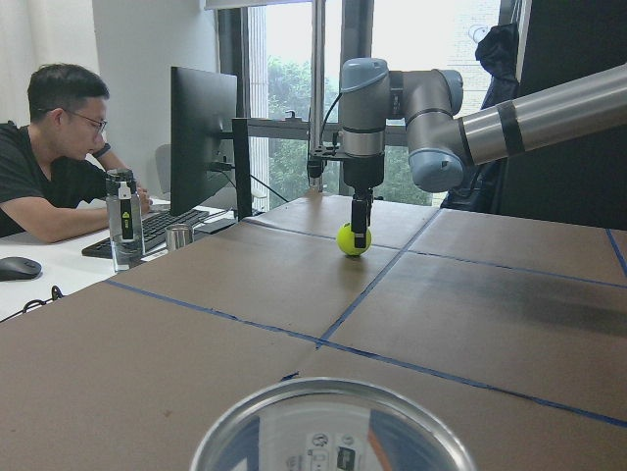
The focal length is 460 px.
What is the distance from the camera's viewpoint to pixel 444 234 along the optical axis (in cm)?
105.1

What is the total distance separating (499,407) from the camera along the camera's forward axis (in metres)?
0.472

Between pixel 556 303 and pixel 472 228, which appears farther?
pixel 472 228

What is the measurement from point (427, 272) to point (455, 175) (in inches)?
9.50

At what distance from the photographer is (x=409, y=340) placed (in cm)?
59.6

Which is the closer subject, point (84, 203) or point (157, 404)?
point (157, 404)

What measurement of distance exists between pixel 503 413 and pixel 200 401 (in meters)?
0.310

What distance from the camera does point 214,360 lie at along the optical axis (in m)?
0.546

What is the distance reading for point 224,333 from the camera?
607mm

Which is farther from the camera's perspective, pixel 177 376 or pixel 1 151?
pixel 1 151

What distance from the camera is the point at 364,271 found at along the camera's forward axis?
824 millimetres

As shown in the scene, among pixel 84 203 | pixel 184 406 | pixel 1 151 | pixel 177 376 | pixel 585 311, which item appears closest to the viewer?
pixel 184 406

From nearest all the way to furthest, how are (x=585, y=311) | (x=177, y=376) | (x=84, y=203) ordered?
(x=177, y=376)
(x=585, y=311)
(x=84, y=203)

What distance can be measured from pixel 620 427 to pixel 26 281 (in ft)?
3.520

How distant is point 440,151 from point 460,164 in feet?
0.111

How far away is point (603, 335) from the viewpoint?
0.618 meters

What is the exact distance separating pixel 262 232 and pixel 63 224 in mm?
593

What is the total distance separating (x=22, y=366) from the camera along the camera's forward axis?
52.6cm

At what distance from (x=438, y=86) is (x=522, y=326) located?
0.371 m

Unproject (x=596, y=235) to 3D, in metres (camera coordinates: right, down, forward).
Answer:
(0.659, -0.007, 1.063)

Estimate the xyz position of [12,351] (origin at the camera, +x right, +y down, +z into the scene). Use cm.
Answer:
(-36.8, 13.9, 55.4)

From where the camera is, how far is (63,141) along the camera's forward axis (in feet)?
4.520

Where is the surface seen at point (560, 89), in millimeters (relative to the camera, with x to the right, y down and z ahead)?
(327, -196, 602)
